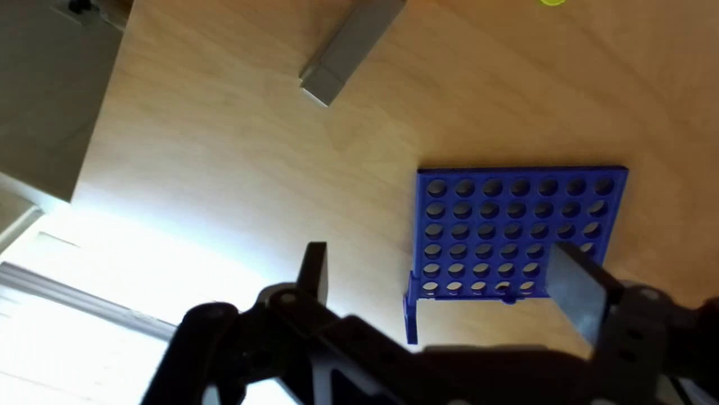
Operator: camera to point [617, 365] distance pls
Robot: 81 millimetres
Operator: How far back from the lens is the blue panel @ [503, 220]?
Robot: 532 millimetres
Operator: Can you see whether point [608, 75] or point [588, 313] is farther from the camera?
Robot: point [608, 75]
